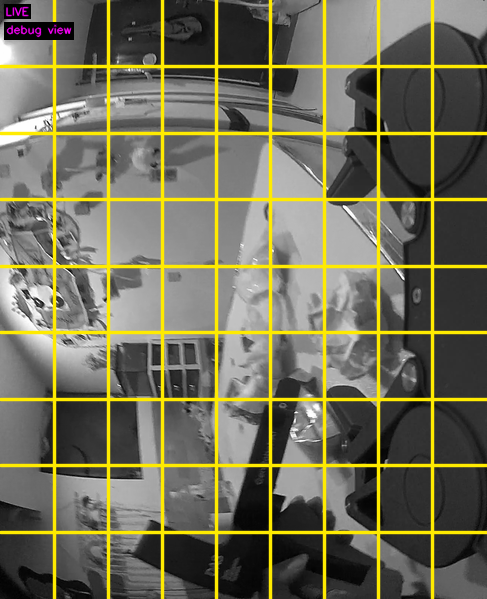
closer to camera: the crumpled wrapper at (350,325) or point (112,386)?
crumpled wrapper at (350,325)
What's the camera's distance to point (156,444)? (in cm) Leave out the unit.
156
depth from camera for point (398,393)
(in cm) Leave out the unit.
6
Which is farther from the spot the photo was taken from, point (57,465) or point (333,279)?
point (57,465)
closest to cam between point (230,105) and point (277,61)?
point (230,105)
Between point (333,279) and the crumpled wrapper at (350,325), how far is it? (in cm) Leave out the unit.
8
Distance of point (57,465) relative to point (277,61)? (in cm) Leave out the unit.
384
